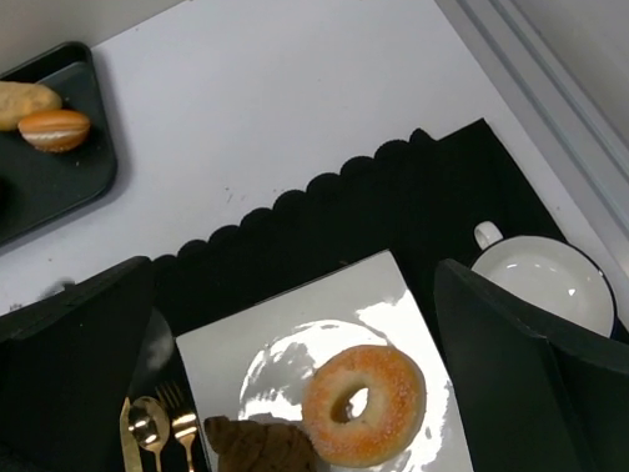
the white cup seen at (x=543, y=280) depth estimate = 382 mm.
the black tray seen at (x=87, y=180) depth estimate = 555 mm.
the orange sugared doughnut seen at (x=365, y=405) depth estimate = 387 mm.
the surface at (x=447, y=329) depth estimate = 137 mm.
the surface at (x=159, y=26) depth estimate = 607 mm.
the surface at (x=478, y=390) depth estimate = 113 mm.
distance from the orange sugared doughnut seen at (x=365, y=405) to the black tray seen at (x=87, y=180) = 395 mm.
